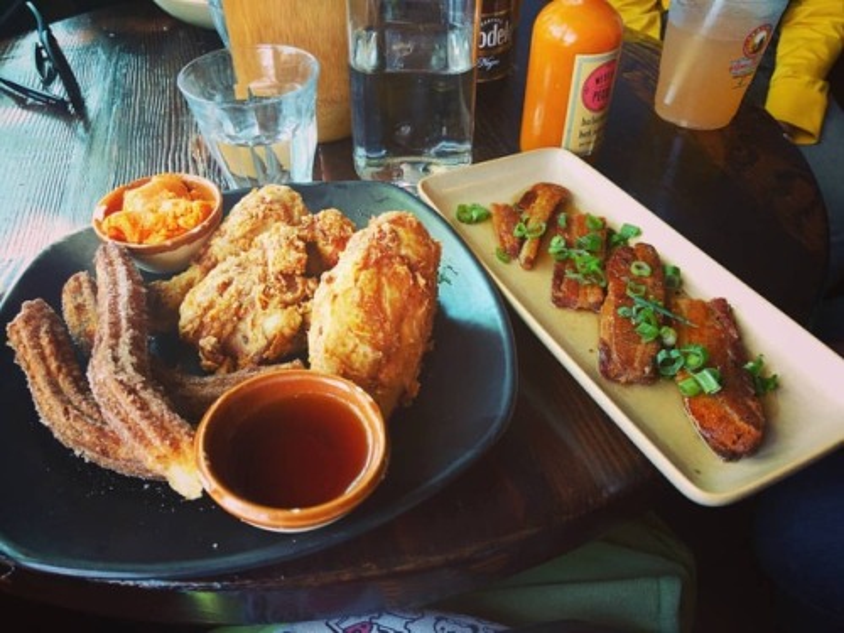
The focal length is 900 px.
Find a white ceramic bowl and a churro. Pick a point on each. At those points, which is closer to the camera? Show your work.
White ceramic bowl: at (174, 245), depth: about 49.4 cm
Churro: at (135, 378), depth: about 41.0 cm
Depths: 41.0 < 49.4
Closer: churro
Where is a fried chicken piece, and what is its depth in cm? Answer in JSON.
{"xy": [378, 309], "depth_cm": 42.7}
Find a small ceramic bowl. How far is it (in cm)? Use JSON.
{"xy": [292, 449], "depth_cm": 38.6}
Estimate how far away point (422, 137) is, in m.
0.61
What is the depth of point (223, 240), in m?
0.50
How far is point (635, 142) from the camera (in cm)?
66.2
